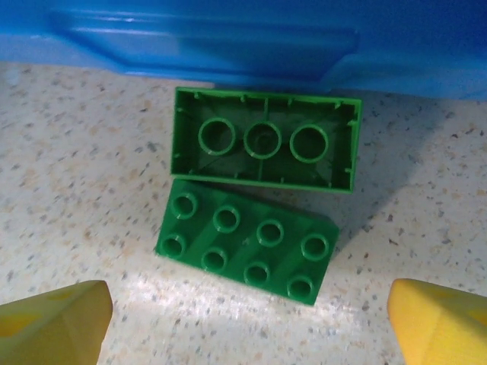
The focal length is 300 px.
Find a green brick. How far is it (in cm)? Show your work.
Location: (271, 247)
Edge pixels: (165, 212), (327, 264)
Span in pixels = sqrt((327 - 165)^2 + (264 - 212)^2) = 170 px
Physical span ≈ 6.2 cm
Distance from the camera = focal length * physical span / span in pixels = 300 * 6.2 / 170 = 10.9 cm
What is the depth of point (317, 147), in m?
0.104
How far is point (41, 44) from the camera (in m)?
0.081
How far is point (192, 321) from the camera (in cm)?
13.6
